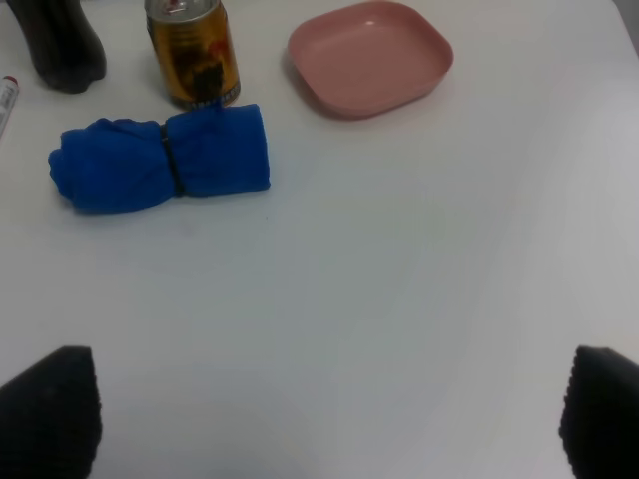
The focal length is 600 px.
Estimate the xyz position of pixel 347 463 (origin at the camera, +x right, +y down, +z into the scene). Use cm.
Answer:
(1.8, 12.9, 35.4)

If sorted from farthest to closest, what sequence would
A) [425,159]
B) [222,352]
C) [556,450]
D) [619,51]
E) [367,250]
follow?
1. [619,51]
2. [425,159]
3. [367,250]
4. [222,352]
5. [556,450]

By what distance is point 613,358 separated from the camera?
0.369ft

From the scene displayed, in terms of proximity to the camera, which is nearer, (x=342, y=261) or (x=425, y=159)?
(x=342, y=261)

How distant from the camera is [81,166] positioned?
1.454 ft

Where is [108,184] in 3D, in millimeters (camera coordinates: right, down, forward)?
(-156, -44, 452)

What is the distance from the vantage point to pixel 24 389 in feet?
0.313

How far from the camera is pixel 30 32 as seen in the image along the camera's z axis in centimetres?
52.1

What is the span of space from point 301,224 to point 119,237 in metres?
0.139

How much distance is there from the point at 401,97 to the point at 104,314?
306 mm

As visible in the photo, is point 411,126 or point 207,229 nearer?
point 207,229

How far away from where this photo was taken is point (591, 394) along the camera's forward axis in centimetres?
11.2

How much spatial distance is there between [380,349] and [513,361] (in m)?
0.084

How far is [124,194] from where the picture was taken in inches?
18.08

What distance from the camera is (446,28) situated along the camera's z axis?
606mm

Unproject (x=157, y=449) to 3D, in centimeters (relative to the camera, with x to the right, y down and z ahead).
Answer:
(-9.6, 12.4, 36.4)

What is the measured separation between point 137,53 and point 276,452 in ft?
1.400

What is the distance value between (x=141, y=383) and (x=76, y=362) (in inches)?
11.88

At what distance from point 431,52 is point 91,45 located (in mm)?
312

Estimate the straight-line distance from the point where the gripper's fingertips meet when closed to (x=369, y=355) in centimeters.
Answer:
28.0

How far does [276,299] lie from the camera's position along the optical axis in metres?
0.423

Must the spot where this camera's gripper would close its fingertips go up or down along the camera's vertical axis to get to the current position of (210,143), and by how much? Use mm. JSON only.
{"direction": "up", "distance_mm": 106}

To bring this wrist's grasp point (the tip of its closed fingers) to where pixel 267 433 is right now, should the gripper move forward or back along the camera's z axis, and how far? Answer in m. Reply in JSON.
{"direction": "forward", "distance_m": 0.247}

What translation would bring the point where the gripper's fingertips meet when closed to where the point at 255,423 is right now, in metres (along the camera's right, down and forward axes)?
(-0.043, 0.080, 0.251)

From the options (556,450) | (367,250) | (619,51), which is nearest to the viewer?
(556,450)

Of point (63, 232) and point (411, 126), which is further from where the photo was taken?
point (411, 126)

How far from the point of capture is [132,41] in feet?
2.023
